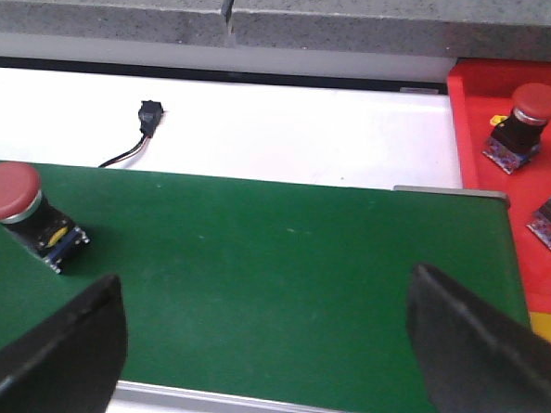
Hit the red button at 6,189 sideways toward the nearest side edge of the frame. Which way is that, left or right?
left

Suppose the picture is shown in a mirror. Does the red tray at 481,85 then appear on the right?
no

